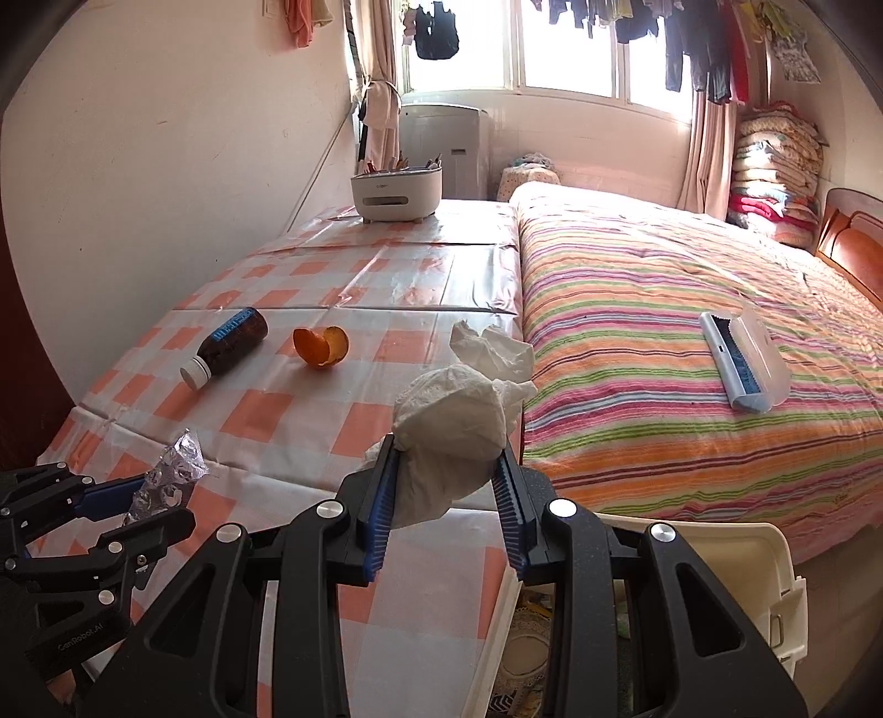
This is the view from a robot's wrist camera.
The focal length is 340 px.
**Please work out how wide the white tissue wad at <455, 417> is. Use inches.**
1.5 in

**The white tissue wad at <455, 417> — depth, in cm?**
10.1 cm

